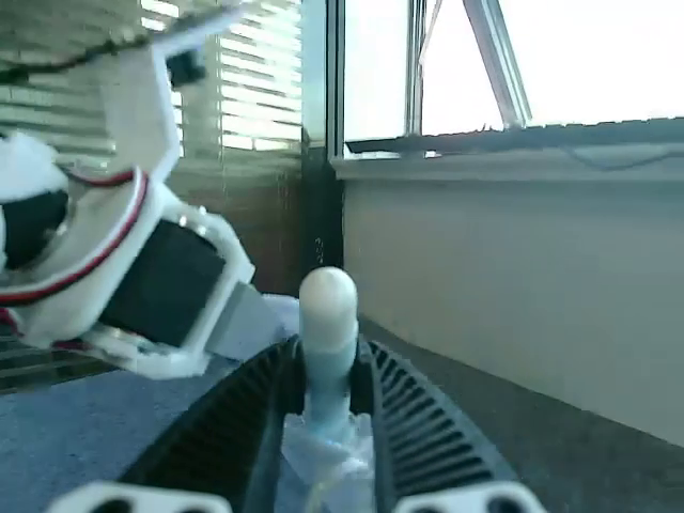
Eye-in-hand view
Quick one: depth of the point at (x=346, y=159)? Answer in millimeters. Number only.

764

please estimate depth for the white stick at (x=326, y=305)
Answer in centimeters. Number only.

11.2

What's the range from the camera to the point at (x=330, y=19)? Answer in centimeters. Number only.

80.3

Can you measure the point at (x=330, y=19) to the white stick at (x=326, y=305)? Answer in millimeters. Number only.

802

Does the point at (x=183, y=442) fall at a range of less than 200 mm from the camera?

Yes

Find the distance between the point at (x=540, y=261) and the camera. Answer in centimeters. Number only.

53.0

